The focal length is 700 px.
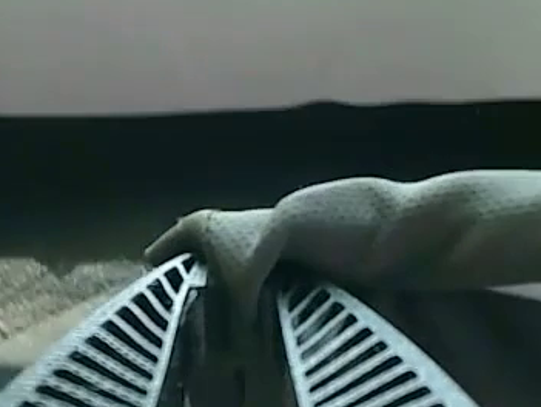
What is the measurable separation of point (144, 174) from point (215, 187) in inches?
2.62

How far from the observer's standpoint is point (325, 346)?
0.104 m

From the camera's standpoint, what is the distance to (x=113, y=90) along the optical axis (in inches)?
23.72

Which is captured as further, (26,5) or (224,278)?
(26,5)

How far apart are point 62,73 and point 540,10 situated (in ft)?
1.266

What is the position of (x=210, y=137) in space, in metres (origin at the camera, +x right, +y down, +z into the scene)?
(-0.052, -0.057, 0.608)

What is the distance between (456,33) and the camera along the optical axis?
518 mm

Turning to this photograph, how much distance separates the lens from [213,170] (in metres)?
0.580

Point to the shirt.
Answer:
(461, 232)

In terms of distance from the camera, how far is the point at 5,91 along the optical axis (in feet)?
2.038

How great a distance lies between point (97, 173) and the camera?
23.67 inches

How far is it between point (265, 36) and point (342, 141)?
4.28 inches

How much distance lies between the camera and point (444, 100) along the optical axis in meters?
0.569

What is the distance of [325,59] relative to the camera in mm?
552

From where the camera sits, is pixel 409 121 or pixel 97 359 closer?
pixel 97 359

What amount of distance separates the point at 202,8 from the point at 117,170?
0.159 metres

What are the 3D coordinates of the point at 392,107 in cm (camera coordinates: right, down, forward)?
(10.5, -8.3, 59.6)
